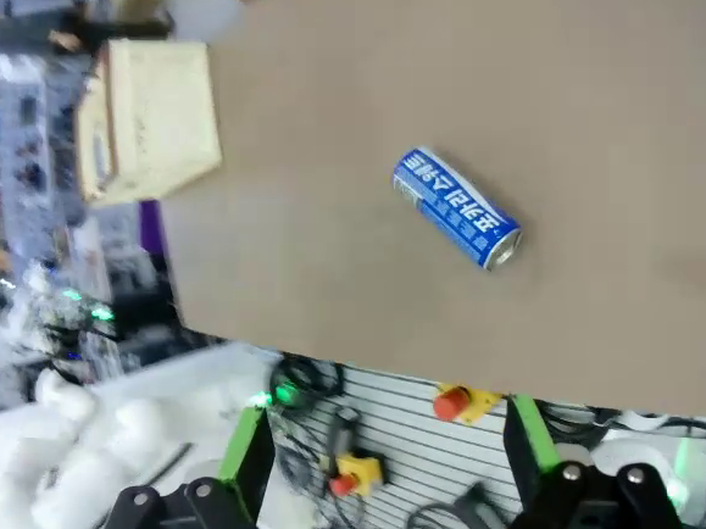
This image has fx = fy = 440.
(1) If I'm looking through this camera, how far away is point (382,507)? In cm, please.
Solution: 81.9cm
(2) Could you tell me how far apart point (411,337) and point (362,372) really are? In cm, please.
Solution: 29.9cm
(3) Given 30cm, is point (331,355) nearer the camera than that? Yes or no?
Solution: No
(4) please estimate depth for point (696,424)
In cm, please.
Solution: 36.1cm
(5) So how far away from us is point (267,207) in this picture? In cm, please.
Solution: 68.3cm
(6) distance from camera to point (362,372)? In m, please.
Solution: 0.783m
